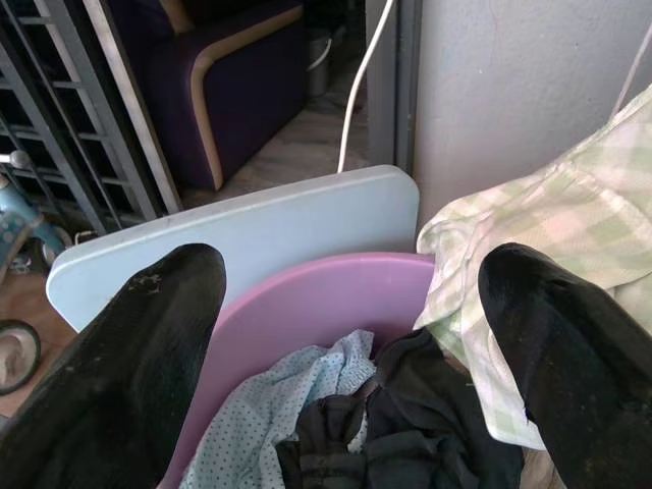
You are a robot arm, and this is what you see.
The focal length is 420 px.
**Tell me the distance from the viewpoint to the spot at (501, 91).**
In this image, the depth of the spot at (501, 91) is roughly 27.0 in.

**depth of the light-blue dotted garment at (280, 423)**
The light-blue dotted garment at (280, 423) appears at a camera distance of 14.2 in.

**Find how much deeper the spot at (520, 279) is than the spot at (628, 324) in this image.**
Along the depth axis, the spot at (520, 279) lies beyond the spot at (628, 324) by 0.8 in.

**Straight-line distance, the spot at (628, 324) to the light-blue dotted garment at (280, 423)?**
The direct distance between the spot at (628, 324) and the light-blue dotted garment at (280, 423) works out to 13.4 in.

**depth from camera for the spot at (400, 404)**
From the viewpoint of this photo, the spot at (400, 404) is 12.9 in away.

**Work out how far the spot at (400, 409) is from the camera's viewpoint.**
The spot at (400, 409) has a depth from the camera of 12.8 in.

**Tell me if the spot at (91, 144) is farther away than the spot at (573, 205).**
yep

